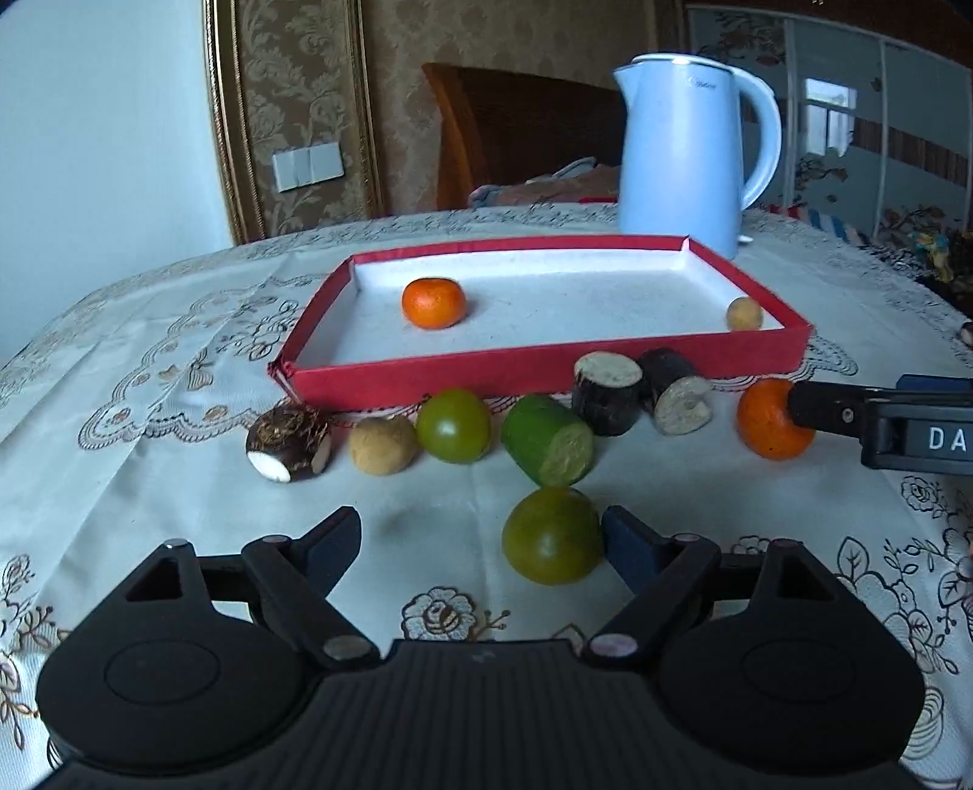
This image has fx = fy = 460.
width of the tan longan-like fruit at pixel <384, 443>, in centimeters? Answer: 3.1cm
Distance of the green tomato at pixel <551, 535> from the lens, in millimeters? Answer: 139mm
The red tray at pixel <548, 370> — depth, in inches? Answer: 9.1in
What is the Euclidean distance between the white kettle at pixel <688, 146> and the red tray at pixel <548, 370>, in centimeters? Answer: 34.7cm
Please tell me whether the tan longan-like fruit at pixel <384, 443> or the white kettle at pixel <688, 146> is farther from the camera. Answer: The white kettle
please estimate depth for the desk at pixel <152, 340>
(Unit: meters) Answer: 0.359m
